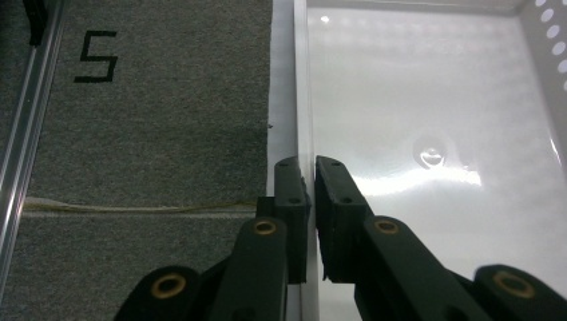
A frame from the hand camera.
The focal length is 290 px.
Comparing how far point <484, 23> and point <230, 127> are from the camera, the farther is point <230, 127>.
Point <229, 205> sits 83.5 centimetres from the camera.
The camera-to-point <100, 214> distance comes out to 80.4 centimetres.
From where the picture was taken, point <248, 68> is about 98.6 centimetres away.
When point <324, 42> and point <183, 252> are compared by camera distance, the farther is point <183, 252>.
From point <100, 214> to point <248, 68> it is 63.3 centimetres.
